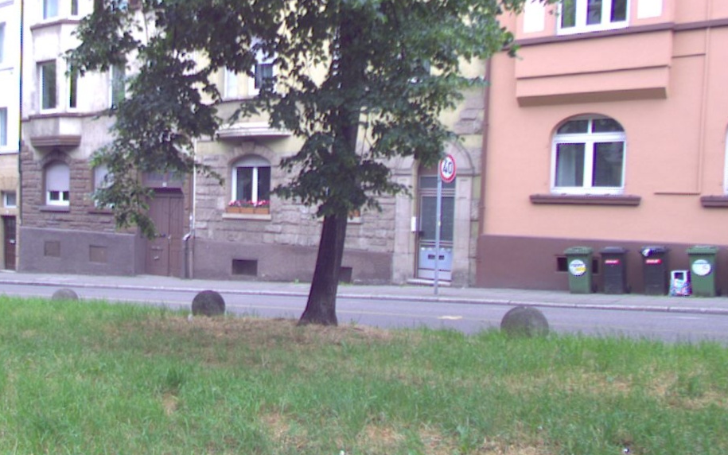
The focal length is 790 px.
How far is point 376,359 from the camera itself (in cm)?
675

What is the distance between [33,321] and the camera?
30.0 feet

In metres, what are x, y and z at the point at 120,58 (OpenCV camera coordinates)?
(-2.47, -1.69, 7.80)

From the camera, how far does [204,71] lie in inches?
329

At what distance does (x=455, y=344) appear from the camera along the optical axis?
300 inches

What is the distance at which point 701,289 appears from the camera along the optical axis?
1624cm

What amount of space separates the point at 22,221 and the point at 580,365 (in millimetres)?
25492

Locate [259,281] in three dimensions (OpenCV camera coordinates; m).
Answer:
(-2.92, 1.49, 22.08)

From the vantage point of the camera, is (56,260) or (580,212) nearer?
(580,212)

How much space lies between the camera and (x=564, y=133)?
18.3m

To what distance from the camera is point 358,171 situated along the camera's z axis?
7.95 m

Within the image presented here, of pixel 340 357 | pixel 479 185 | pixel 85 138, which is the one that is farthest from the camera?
pixel 85 138

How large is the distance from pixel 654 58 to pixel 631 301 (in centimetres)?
473

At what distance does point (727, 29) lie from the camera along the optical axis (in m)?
16.6

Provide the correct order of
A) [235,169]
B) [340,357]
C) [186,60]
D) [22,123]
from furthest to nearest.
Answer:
1. [22,123]
2. [235,169]
3. [186,60]
4. [340,357]

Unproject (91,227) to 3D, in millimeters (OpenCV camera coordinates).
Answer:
(-9295, 6, 26023)

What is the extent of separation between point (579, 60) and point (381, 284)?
21.7 ft

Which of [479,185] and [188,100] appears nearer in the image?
[188,100]

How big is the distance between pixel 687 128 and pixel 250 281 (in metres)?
11.2

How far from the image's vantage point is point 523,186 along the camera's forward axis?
18533 millimetres

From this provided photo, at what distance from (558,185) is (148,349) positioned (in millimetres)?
12857

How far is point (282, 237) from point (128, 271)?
20.6 ft

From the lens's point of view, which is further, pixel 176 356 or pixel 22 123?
pixel 22 123
